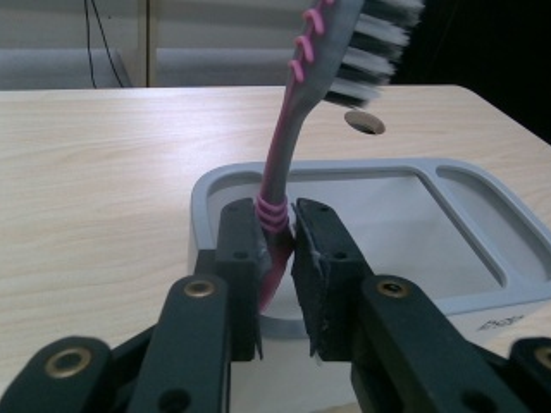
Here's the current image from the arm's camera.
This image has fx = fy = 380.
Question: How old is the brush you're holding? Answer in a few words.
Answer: Can't tell from the photo.

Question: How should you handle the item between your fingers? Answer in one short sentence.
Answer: Keep a firm grip on its handle and avoid touching the bristles.

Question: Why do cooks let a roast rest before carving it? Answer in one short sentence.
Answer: Resting helps the meat hold on to its juices when it is cut.

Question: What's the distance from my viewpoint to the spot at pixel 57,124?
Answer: 31.6 cm

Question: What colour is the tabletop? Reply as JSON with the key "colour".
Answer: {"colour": "light wood"}

